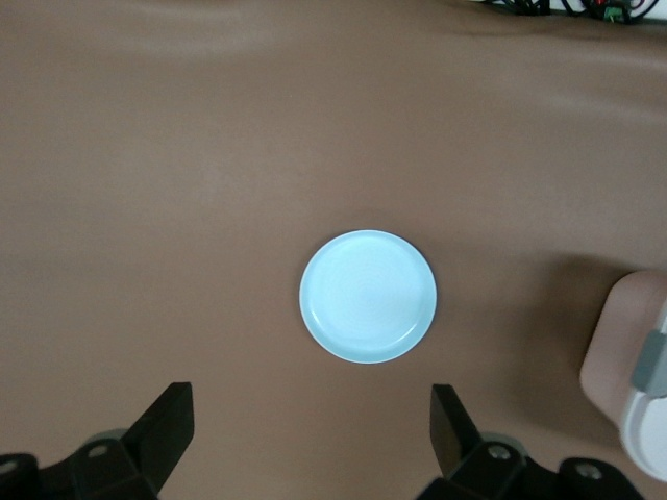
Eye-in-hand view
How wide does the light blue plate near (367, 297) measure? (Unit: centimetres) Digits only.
18.6
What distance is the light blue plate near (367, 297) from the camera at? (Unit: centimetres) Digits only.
56.6
